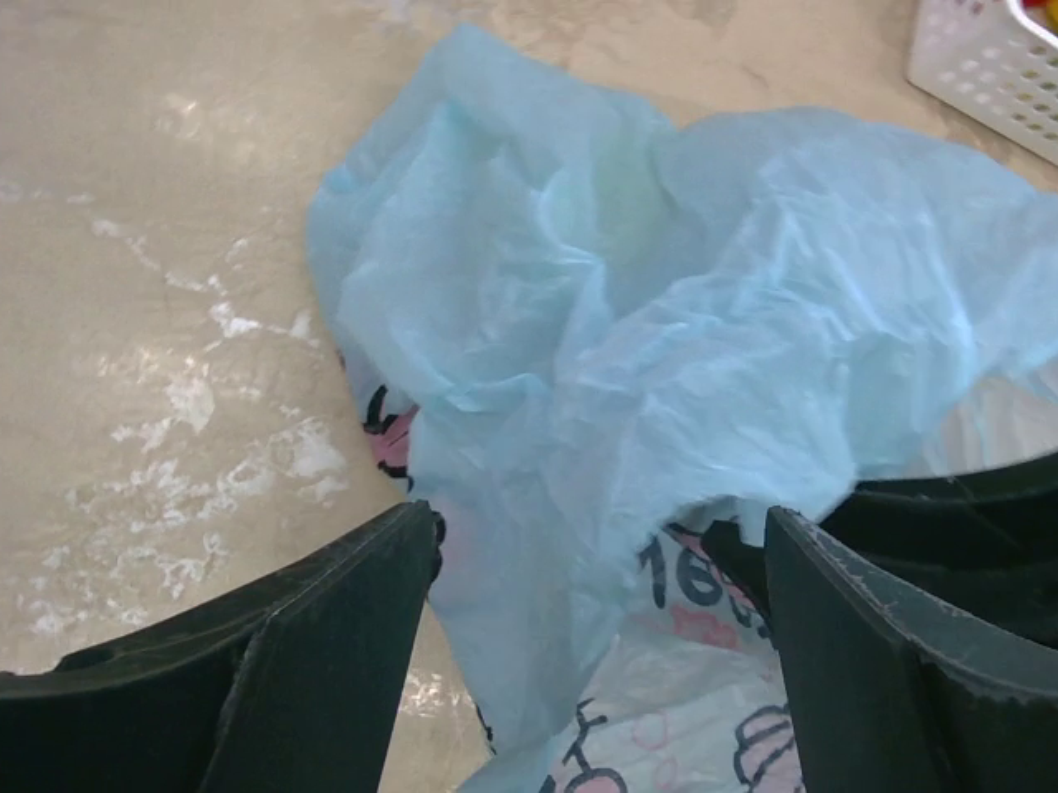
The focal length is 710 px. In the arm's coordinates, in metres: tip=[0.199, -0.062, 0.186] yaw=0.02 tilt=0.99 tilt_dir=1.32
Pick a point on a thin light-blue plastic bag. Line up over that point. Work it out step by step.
Thin light-blue plastic bag: pixel (683, 318)
Spot straight below the gripper: (459, 492)
Error right in the picture ≈ 0.042 m
Error up in the picture ≈ 0.054 m
Picture right, in the arm's axes = (cos(yaw), sin(yaw)) = (cos(0.02), sin(0.02)) = (1.000, 0.020)
Picture up, in the arm's axes = (-sin(yaw), cos(yaw)) = (-0.020, 1.000)
Move = error right · picture right + error up · picture up = 0.042 · (1.000, 0.020) + 0.054 · (-0.020, 1.000) = (0.041, 0.055) m
New position = tip + move = (0.199, -0.062) + (0.041, 0.055) = (0.240, -0.007) m
Length of the move = √(0.041² + 0.055²) = 0.069 m
Lined up already (within 0.02 m)? 0.069 ≥ 0.02, so no
